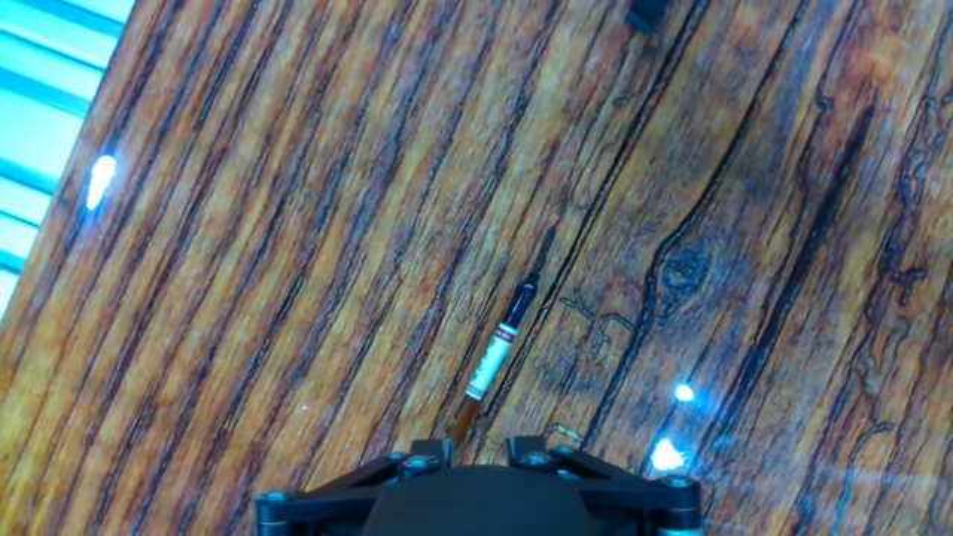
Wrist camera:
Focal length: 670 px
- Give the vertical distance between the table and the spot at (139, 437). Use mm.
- Its height is 0mm.
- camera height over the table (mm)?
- The camera is at 314mm.
